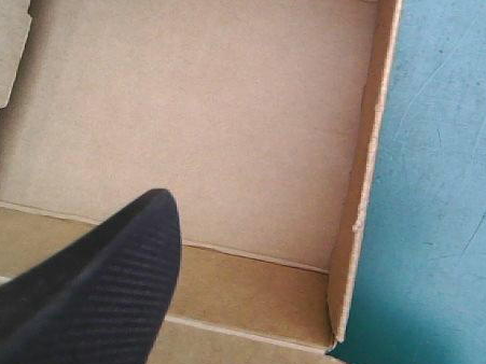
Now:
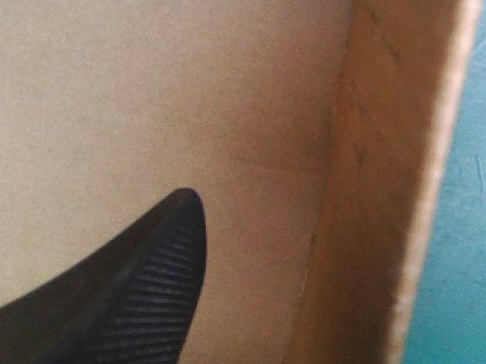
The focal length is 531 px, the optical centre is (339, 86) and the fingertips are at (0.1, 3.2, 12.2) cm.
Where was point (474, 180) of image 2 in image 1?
[437, 142]
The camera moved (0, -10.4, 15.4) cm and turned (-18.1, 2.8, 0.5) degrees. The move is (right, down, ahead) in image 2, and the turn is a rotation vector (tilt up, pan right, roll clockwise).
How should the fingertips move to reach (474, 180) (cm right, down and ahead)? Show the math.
Match in image 1: (437, 142)
Lens distortion: small
Corrected for the turn = (437, 142) rotated by (18.1, -2.8, -0.5) degrees = (411, -28)
Disparity in y = -28 - 180 = -208 px
Pixels from centre = -28 - 86 = -114 px
Depth = (focal length * move down - pixels from centre * move ahead) / disparity = (531 * (-10.4) - (-114) * 15.4) / (-208) = (-5522.4 - (-1755.6)) / (-208) = -3766.8 / (-208) = 18.1 cm
Right of the camera = (x - centre x) * depth / focal length = (474 - 339) * 18.1 / 531 = 4.6 cm
Down from the camera = (y - centre y) * depth / focal length = (180 - 86) * 18.1 / 531 = 3.2 cm
Offset = (right, down, depth) - fingertips = (4.6, 3.2, 18.1) - (0.1, 3.2, 12.2) = (4.5, 0.0, 5.9) cm
Between the fingers? no
